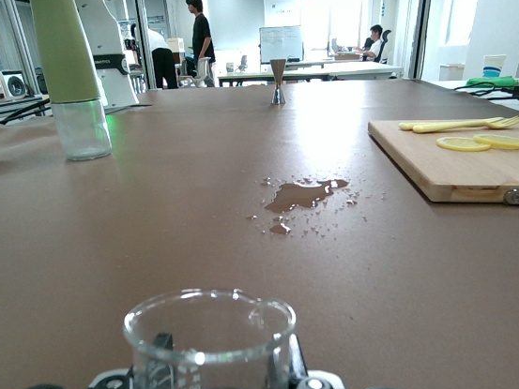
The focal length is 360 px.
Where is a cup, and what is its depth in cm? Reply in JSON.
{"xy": [192, 341], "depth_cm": 18.5}
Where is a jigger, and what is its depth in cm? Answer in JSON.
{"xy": [278, 65], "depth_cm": 100.2}
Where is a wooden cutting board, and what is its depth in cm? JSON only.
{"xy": [450, 176], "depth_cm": 33.6}
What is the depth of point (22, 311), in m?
0.212
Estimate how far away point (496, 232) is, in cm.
27.0
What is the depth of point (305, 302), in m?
0.207
